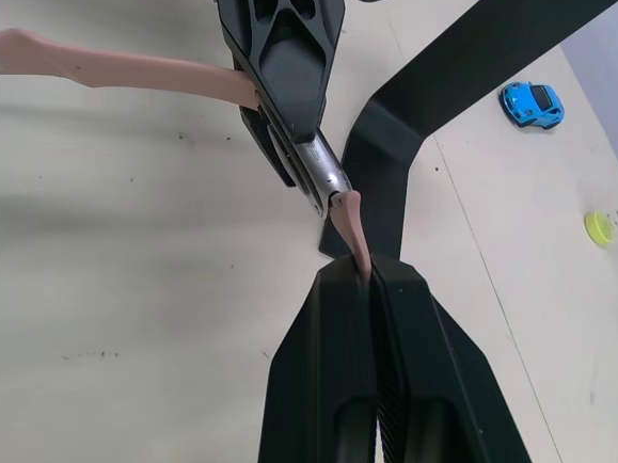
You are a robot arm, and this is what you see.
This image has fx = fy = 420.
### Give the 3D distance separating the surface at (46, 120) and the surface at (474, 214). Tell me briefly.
It's about 0.257 metres.

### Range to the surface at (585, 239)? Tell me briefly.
0.376 metres from the camera.

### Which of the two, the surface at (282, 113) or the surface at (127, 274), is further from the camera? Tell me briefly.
The surface at (127, 274).

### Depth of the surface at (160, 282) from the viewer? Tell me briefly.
Approximately 0.159 metres.

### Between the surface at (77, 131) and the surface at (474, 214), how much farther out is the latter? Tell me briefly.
I'd say 0.129 metres.

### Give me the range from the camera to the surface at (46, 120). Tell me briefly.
Depth: 0.157 metres.

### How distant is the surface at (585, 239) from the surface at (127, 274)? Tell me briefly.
Somewhere around 0.392 metres.

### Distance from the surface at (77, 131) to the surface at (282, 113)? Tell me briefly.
About 0.109 metres, straight-line.

